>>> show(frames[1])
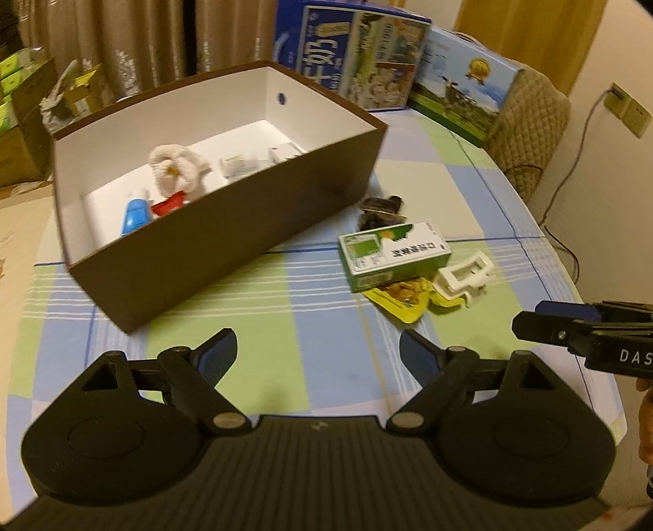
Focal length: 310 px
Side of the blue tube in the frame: left.
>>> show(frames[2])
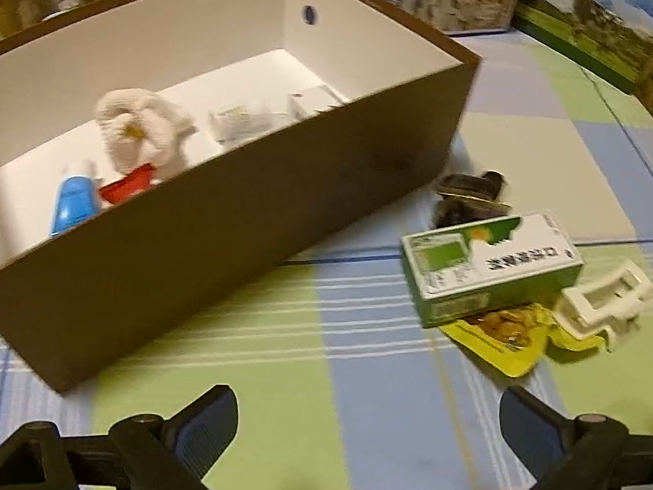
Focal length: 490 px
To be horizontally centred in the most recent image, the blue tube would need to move right.
